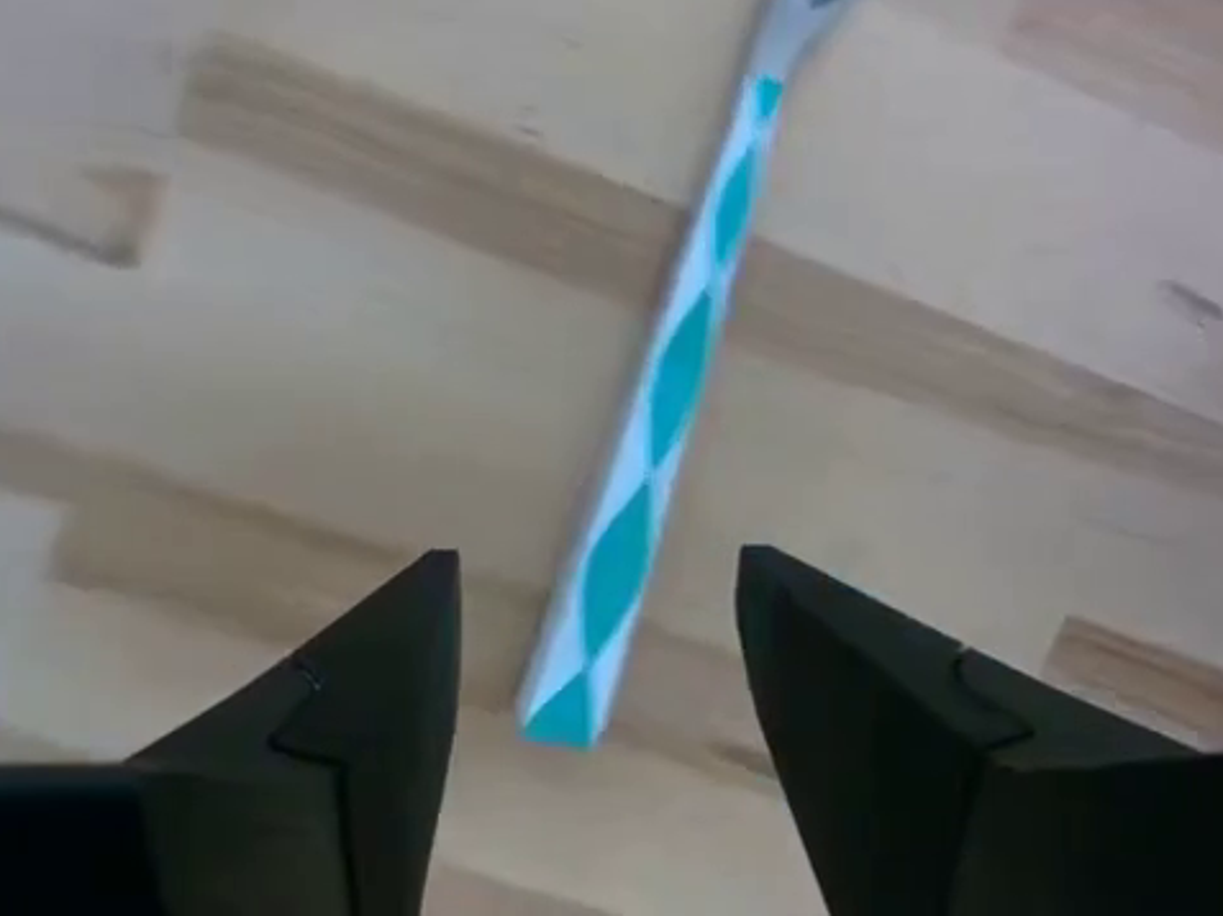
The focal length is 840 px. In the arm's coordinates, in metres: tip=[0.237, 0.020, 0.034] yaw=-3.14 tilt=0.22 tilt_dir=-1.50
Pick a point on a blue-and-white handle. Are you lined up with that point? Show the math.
Blue-and-white handle: at (578, 660)
Where the gripper would land: (599, 519)
Error right in the image ≈ -0.003 m
Error up in the image ≈ -0.026 m
Image right, in the arm's axes = (cos(yaw), sin(yaw)) = (cos(-3.14), sin(-3.14)) = (-1.000, -0.002)
Image up, in the arm's axes = (-sin(yaw), cos(yaw)) = (0.002, -1.000)
Move = error right * image right + error up * image up = -0.003 * (-1.000, -0.002) + (-0.026) * (0.002, -1.000) = (0.003, 0.026) m
New position = tip + move = (0.237, 0.020) + (0.003, 0.026) = (0.240, 0.046) m
Distance to move = sqrt(0.003^2 + 0.026^2) = 0.026 m
Lined up (within 0.02 m)? 0.026 >= 0.02, so no
